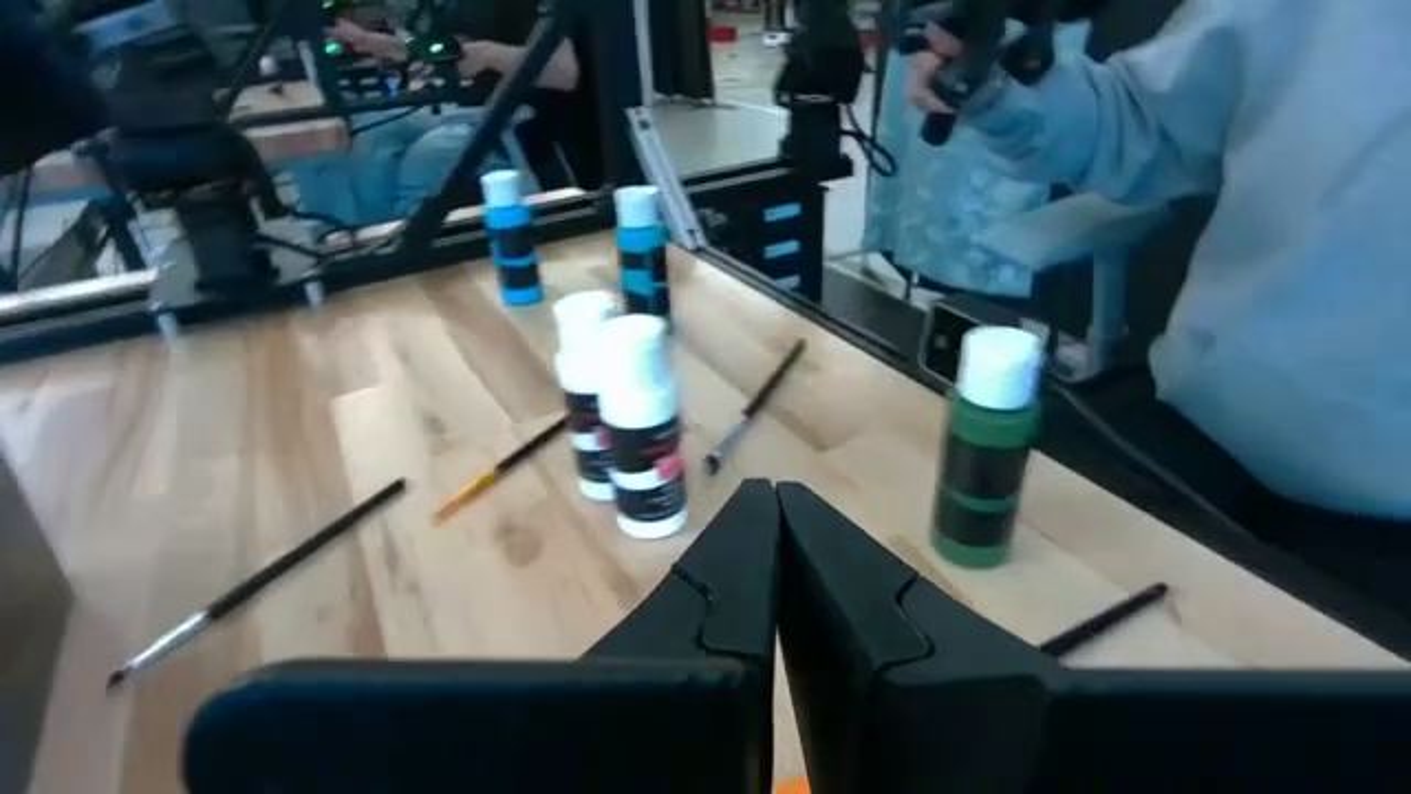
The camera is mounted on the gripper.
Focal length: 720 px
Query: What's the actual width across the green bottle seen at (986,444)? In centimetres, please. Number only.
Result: 3.1
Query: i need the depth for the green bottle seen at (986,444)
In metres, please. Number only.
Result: 0.266
